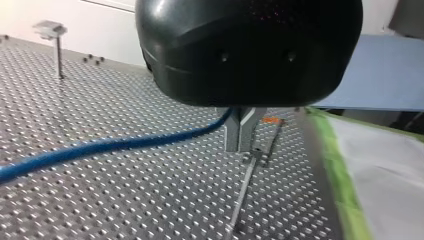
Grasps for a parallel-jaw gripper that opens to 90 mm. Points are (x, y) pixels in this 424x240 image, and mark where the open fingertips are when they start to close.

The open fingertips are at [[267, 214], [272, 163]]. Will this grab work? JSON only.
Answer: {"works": false, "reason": "finger_hits_object"}

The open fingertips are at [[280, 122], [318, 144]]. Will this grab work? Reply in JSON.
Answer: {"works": false, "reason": "misses"}

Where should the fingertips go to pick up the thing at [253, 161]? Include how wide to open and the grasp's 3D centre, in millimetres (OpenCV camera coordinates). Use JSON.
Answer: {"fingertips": [[239, 155], [285, 141]], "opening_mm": 78, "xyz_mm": [56, 21, 349]}

